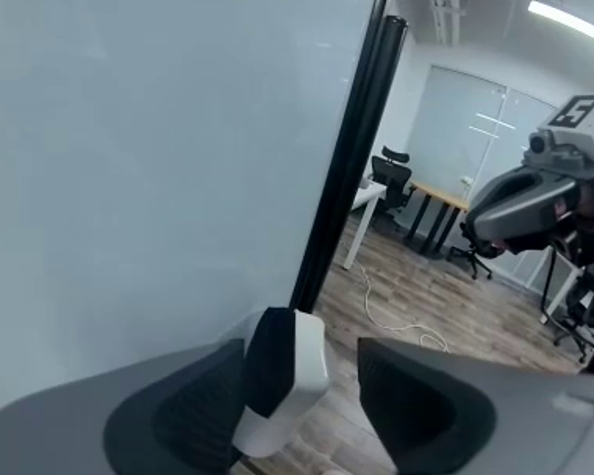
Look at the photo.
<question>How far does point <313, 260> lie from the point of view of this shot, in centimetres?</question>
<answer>around 21.7 cm</answer>
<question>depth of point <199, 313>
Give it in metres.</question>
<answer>around 0.112 m</answer>
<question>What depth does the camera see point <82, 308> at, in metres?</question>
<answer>around 0.058 m</answer>
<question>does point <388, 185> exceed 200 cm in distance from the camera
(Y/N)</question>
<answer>Y</answer>
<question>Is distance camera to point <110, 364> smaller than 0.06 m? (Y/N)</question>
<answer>N</answer>
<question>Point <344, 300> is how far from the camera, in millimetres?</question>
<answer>around 1673 mm</answer>
